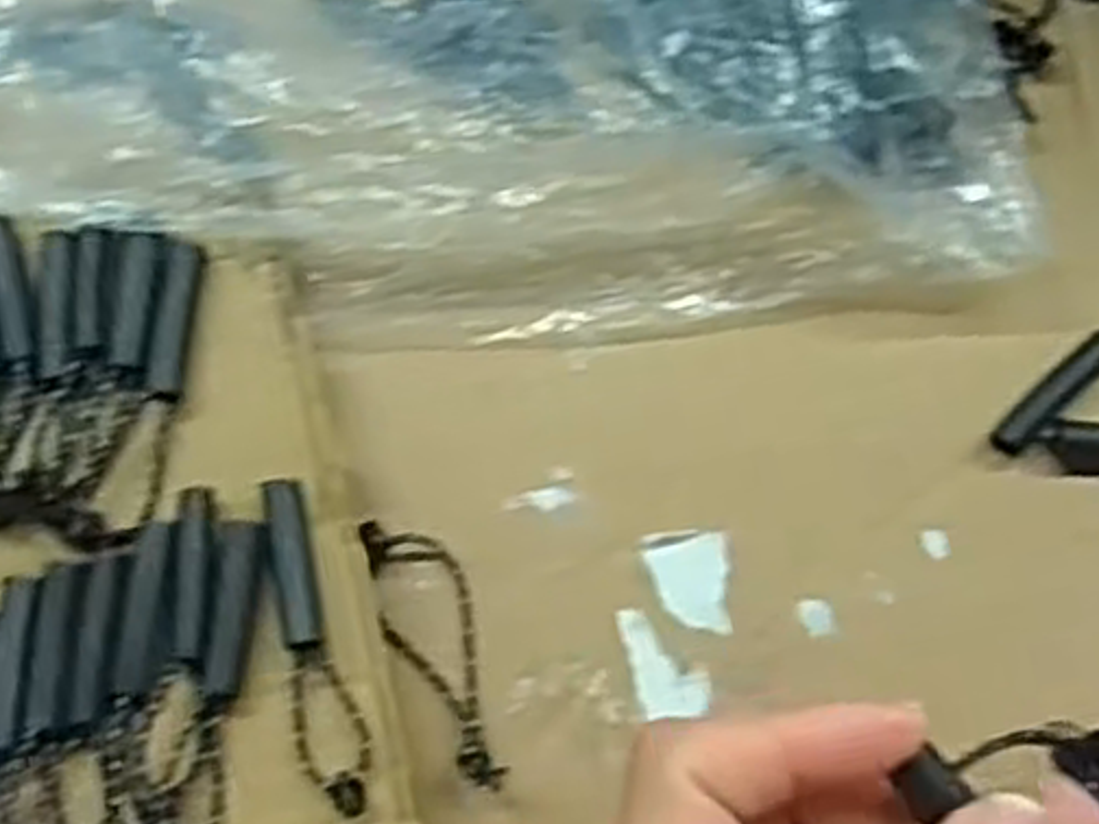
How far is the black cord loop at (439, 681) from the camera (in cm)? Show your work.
Edge pixels: (407, 531), (471, 786)
Real span ≈ 5.8 cm
Span in the image = √((471 − 407)² + (786 − 531)²) = 263 px
Focal length ≈ 1550 px
Distance = focal length × real span ÷ span in the image = 1550 × 5.8 ÷ 263 = 34.2 cm
